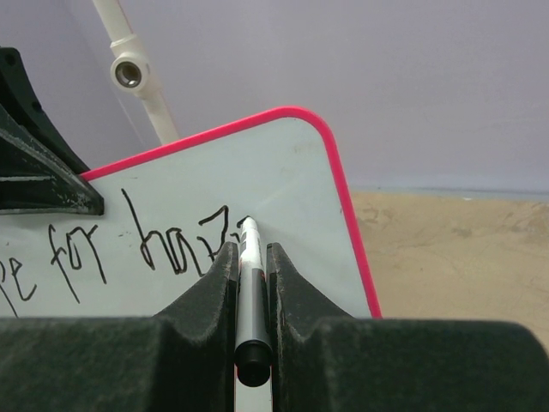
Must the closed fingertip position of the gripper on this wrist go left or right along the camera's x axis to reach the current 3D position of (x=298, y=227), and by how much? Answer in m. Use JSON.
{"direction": "right", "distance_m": 0.022}

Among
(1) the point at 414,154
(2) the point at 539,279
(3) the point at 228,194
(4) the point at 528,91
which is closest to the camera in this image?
(3) the point at 228,194

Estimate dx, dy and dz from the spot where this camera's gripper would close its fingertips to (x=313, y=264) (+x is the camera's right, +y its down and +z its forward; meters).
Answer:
(0.031, 0.007, 0.075)

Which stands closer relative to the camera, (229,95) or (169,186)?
(169,186)

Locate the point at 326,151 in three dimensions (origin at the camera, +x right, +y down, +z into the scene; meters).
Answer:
(0.027, -0.029, 0.199)

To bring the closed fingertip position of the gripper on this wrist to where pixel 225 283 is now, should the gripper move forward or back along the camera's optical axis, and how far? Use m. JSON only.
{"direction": "back", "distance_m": 0.033}

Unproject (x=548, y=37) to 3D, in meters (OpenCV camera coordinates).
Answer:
(0.293, -0.181, 0.410)

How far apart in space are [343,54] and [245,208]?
39.7cm

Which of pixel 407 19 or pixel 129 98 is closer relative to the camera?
pixel 407 19

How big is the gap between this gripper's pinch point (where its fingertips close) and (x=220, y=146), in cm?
9.1

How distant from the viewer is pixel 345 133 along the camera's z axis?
1.994 ft

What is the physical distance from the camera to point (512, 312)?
37.0 centimetres

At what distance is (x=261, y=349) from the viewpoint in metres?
0.09

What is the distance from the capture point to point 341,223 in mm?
210

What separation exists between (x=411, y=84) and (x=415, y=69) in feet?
0.07

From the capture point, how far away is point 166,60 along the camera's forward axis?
70.7 cm

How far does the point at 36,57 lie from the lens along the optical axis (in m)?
0.71

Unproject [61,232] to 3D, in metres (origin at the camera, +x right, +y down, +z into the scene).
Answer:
(-0.150, 0.018, 0.254)

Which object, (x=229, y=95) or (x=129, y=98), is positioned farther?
(x=129, y=98)

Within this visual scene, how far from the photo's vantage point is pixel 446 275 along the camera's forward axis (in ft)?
1.41

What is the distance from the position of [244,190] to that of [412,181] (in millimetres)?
444

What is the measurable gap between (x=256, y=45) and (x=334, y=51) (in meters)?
0.13

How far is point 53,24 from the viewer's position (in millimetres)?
734

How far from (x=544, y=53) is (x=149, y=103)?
44.7 cm

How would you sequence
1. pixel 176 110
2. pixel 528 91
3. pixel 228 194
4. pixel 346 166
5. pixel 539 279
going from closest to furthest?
pixel 228 194 → pixel 539 279 → pixel 528 91 → pixel 346 166 → pixel 176 110

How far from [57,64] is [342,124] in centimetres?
59.5

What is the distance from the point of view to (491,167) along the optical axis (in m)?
0.52
